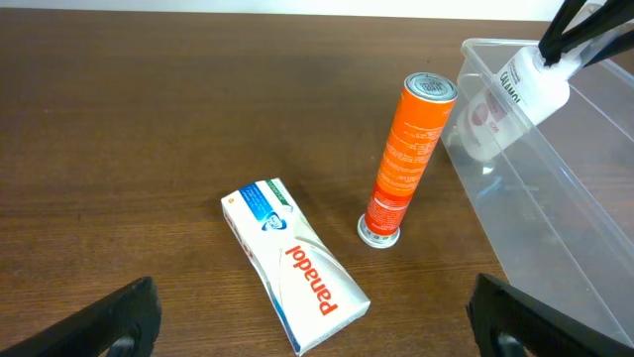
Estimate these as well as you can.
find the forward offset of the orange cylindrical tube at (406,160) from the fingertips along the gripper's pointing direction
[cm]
The orange cylindrical tube at (406,160) is 10.3 cm ahead.
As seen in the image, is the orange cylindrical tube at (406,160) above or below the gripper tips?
The orange cylindrical tube at (406,160) appears above the gripper tips in the image.
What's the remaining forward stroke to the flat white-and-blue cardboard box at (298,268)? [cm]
Something like 9.0 cm.
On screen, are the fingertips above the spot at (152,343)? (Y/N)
Y.
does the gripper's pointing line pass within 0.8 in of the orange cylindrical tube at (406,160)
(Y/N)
N
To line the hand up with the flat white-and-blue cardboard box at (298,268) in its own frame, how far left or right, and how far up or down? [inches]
Aligning the claw with the flat white-and-blue cardboard box at (298,268) in the gripper's frame takes 0.5 in left and 2.8 in down.
